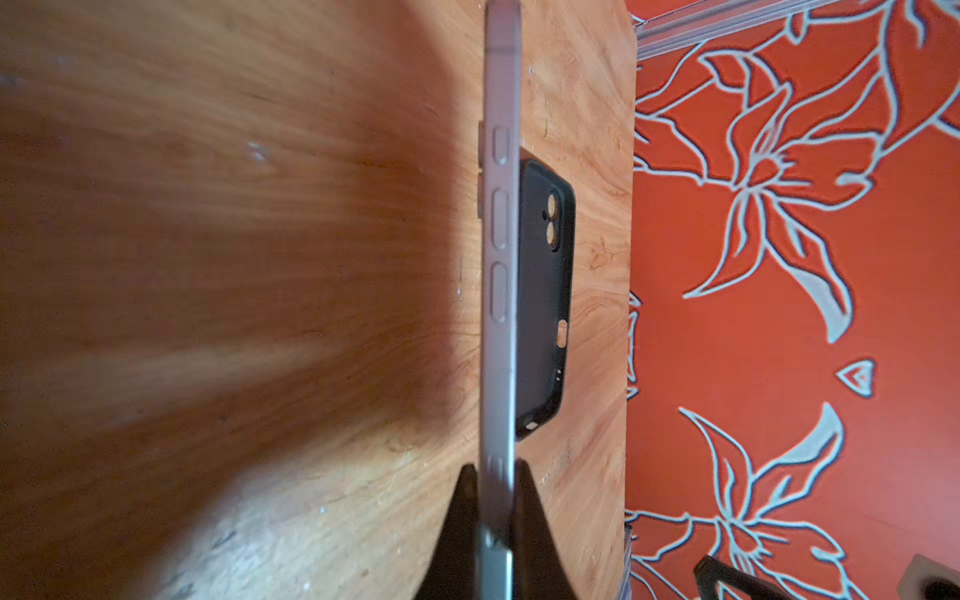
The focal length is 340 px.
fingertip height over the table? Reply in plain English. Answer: The drop is 4.5cm.
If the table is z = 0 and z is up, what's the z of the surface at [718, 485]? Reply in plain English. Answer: It's 11.4cm up.
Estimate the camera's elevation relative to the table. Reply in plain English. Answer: It's 9.6cm up.
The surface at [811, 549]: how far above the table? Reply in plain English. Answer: It's 21.8cm up.
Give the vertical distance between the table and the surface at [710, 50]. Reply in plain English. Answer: Its height is 8.3cm.
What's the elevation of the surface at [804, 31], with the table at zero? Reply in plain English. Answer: Its height is 18.1cm.
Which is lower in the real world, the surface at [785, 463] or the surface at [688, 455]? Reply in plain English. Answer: It's the surface at [688, 455].
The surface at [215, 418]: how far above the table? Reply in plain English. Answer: Its height is 0.0cm.
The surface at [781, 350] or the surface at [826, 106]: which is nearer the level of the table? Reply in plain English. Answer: It's the surface at [781, 350].
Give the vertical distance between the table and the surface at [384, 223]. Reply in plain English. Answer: It's 0.0cm up.
